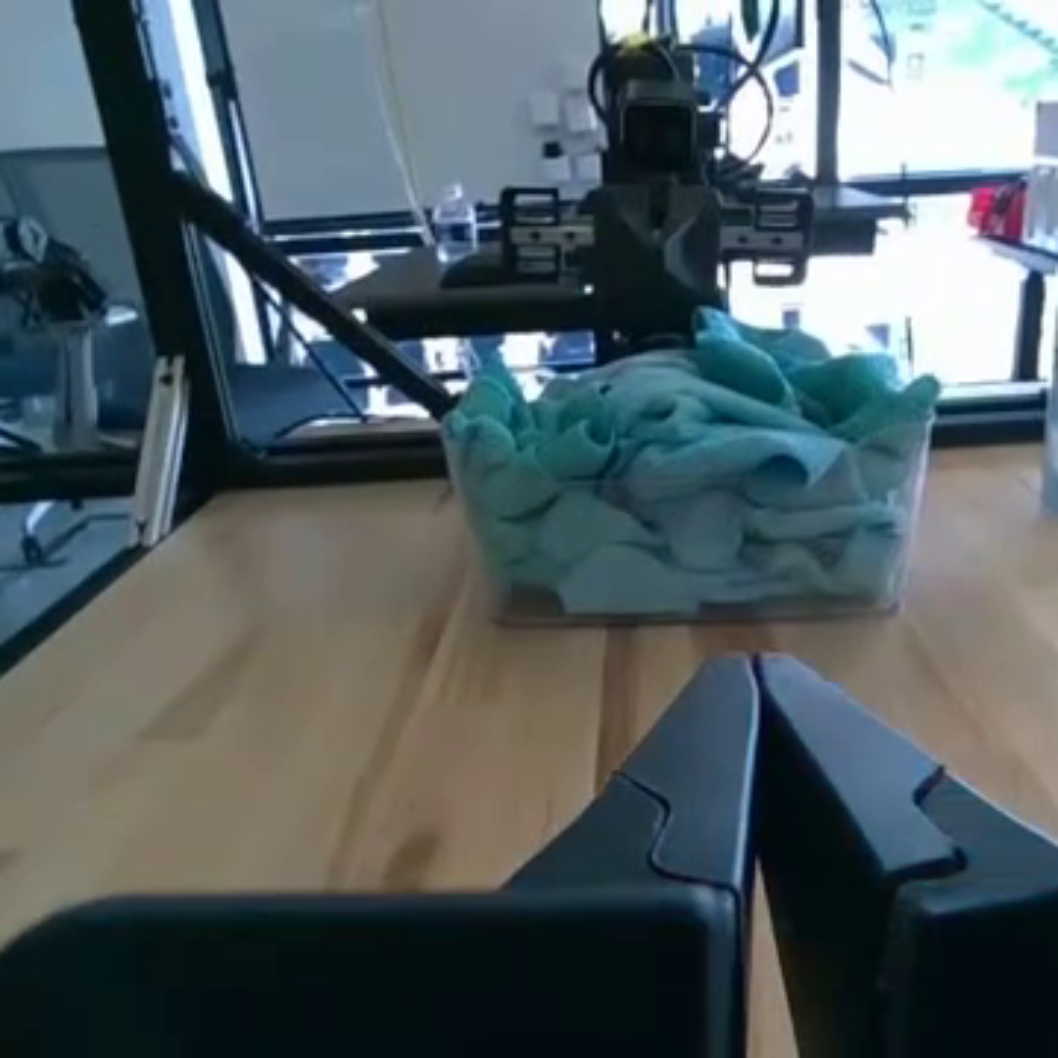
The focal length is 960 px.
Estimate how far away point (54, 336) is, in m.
0.785
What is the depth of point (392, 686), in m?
0.469
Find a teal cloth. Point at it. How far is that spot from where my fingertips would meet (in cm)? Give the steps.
Where the fingertips would meet: at (759, 693), depth ≈ 10.9 cm
Teal cloth: at (695, 483), depth ≈ 47.2 cm
Forward = object depth − fingertip depth = 47.2 − 10.9 = 36.3 cm
Right of the fingertips ≈ 0.3 cm
Down from the fingertips ≈ -4.2 cm
Straight-line distance = √(forward² + right² + down²) = √(36.3² + 0.3² + (-4.2)²) = 36.5 cm
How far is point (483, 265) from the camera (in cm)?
141.2
